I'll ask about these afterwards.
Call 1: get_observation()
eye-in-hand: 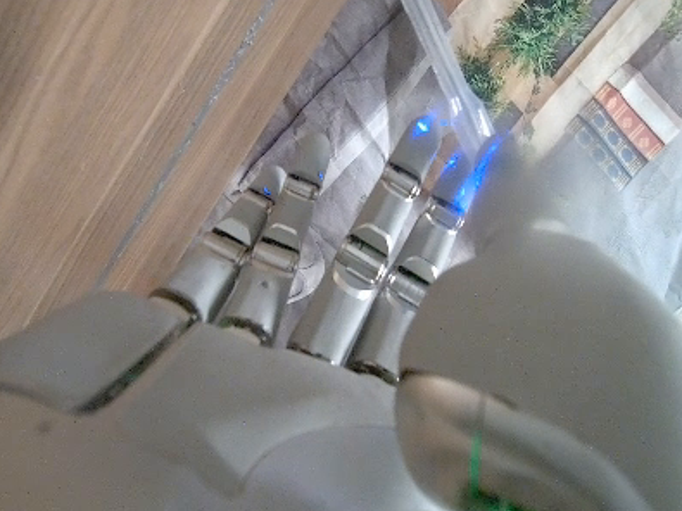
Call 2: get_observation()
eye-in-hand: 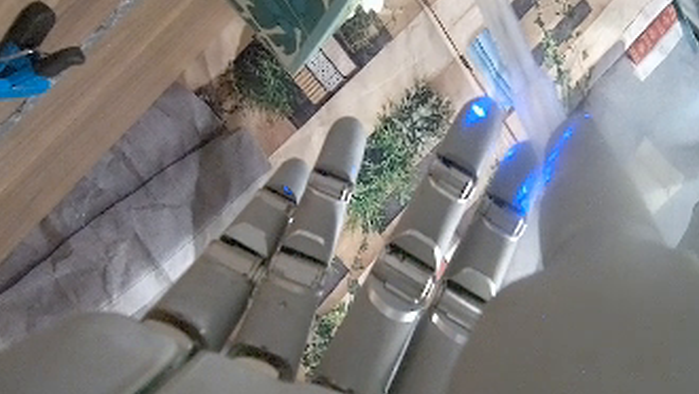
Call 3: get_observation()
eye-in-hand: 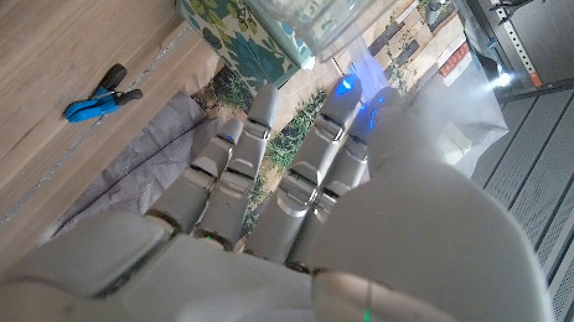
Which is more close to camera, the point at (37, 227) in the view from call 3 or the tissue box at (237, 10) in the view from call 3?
the tissue box at (237, 10) in the view from call 3
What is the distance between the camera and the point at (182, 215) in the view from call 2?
about 67.1 cm
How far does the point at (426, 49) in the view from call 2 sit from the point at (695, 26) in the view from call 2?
about 184.8 cm
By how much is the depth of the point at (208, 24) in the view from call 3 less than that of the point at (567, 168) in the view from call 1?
36.3 cm
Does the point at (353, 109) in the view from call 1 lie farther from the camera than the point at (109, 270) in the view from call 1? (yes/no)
yes
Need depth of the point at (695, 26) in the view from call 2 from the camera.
about 199.5 cm
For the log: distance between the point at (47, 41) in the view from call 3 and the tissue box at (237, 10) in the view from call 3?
about 14.0 cm
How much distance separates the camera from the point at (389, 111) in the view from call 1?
about 67.2 cm
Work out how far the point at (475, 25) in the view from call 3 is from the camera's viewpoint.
about 195.9 cm
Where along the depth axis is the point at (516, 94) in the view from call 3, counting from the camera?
about 210.1 cm
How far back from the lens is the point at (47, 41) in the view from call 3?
about 18.4 cm
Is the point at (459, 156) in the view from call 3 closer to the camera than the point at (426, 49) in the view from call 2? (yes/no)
no
